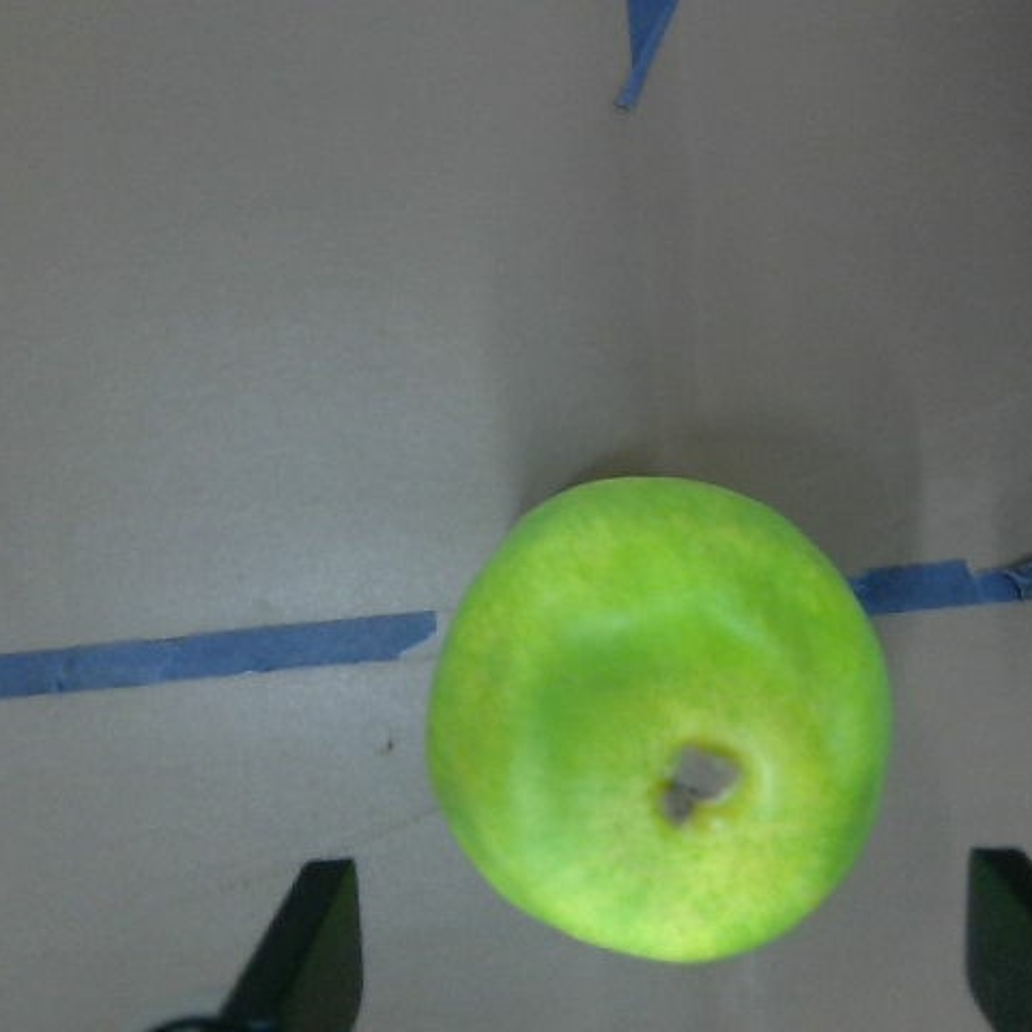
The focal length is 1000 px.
Q: To grasp the green apple, what opening width is needed, in inches? Answer in JSON.
A: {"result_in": 3.0}
Q: distance camera the green apple
Report lengths in inches. Answer in JSON.
A: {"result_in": 5.8}
